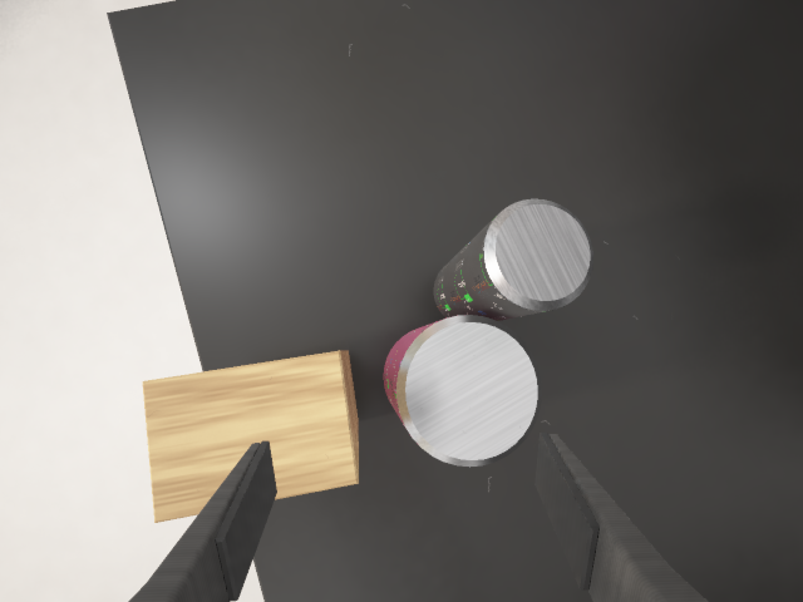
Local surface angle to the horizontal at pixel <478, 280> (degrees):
90°
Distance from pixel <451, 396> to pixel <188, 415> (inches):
4 inches
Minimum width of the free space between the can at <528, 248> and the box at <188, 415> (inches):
3 inches
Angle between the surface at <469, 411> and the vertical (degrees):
90°
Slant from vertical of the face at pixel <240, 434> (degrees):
90°
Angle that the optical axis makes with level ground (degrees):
81°
